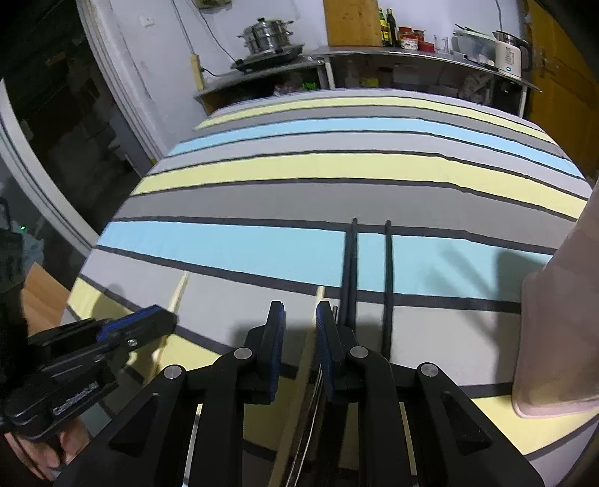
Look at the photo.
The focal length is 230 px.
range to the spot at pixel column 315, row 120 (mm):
285
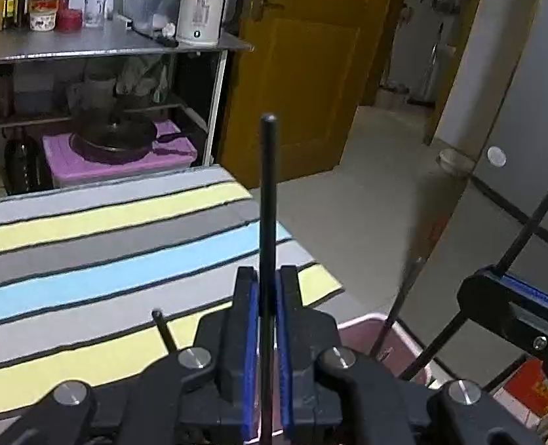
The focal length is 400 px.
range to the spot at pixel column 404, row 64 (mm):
3430
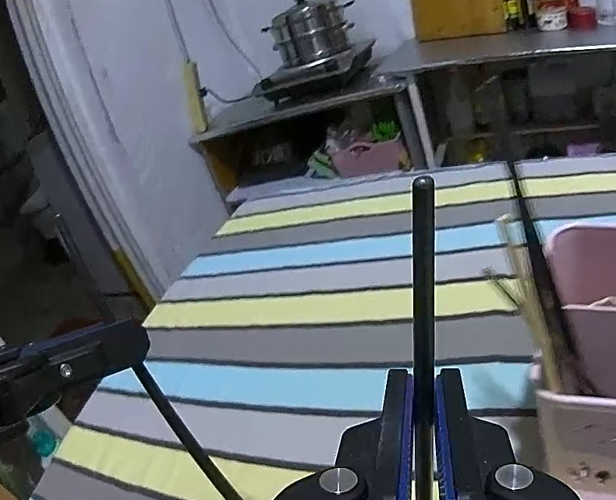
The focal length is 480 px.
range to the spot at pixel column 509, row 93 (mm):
1403
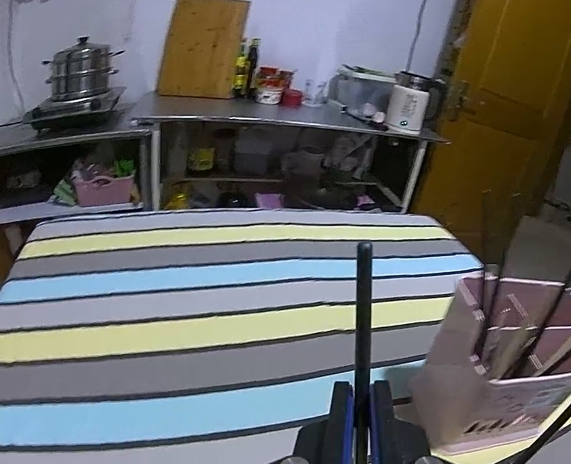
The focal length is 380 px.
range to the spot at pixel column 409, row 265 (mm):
560
